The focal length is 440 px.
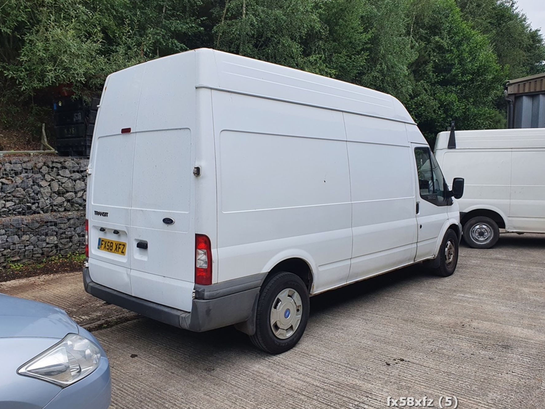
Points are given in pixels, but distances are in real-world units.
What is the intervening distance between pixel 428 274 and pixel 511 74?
5.59 m

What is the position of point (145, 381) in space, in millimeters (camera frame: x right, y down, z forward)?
(-1031, 1437, 3528)

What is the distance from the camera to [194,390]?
336 cm

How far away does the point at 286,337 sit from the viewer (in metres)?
4.08

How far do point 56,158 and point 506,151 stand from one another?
287 inches

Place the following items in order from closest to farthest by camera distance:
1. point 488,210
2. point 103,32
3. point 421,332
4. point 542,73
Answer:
1. point 542,73
2. point 488,210
3. point 421,332
4. point 103,32

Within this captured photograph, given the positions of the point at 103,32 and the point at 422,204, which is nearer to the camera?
the point at 422,204

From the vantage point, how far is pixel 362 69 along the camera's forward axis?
13.2 metres

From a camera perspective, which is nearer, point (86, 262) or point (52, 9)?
point (86, 262)

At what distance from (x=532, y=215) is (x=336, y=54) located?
1170 cm

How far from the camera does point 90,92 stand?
331 inches

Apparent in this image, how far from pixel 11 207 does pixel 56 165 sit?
998 mm

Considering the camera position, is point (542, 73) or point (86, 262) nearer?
point (542, 73)

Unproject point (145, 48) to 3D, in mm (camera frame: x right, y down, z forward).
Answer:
(-2692, -3312, 9206)

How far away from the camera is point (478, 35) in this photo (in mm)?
2162

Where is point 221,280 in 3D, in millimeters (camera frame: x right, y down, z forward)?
(-410, 602, 3462)

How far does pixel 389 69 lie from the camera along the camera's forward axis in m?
12.8

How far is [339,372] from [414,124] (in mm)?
3875

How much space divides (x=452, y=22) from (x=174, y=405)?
10.7 feet

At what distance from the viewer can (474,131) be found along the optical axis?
2529 millimetres

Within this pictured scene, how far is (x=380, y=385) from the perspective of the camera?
340cm

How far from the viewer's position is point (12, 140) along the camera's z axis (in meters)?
8.91

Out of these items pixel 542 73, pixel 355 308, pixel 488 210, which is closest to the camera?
pixel 542 73
